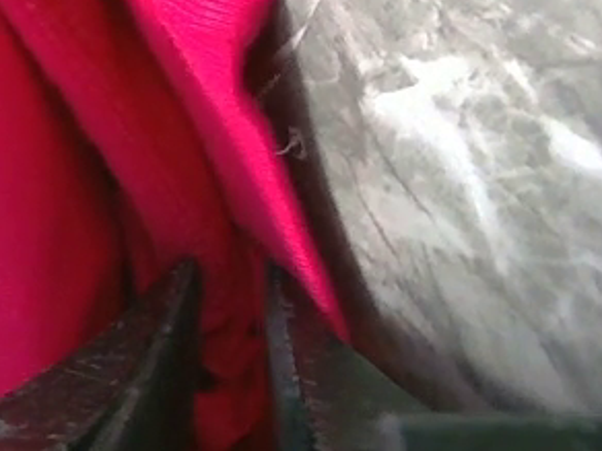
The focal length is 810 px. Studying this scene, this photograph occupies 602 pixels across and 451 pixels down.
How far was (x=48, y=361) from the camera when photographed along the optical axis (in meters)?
0.133

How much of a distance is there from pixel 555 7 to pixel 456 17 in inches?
0.49

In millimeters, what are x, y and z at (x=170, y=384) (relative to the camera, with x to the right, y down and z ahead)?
(-17, 20, 104)

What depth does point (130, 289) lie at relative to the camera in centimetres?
15.2

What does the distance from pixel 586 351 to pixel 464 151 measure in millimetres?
22

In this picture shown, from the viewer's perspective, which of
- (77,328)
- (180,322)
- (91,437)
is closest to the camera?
(91,437)

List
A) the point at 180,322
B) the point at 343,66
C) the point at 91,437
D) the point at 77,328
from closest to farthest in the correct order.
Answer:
the point at 91,437 < the point at 343,66 < the point at 180,322 < the point at 77,328

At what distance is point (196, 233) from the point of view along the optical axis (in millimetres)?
135

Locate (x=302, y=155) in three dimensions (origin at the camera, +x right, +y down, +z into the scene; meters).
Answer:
(0.000, -0.010, 0.119)

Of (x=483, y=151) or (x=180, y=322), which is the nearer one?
(x=483, y=151)

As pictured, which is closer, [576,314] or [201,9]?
[576,314]

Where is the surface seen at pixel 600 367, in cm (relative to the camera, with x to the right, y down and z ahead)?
(2.8, 1.3, 7.9)

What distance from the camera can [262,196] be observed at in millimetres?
118

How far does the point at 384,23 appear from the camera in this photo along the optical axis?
0.083 metres

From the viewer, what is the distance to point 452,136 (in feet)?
0.270

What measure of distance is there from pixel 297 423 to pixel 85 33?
7.6 centimetres

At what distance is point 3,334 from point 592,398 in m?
0.089

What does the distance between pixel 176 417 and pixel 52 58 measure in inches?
2.37

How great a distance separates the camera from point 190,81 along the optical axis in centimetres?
12.0

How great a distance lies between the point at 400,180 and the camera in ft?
0.316

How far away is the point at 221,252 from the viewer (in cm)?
13.7

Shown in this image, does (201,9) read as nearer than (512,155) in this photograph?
No
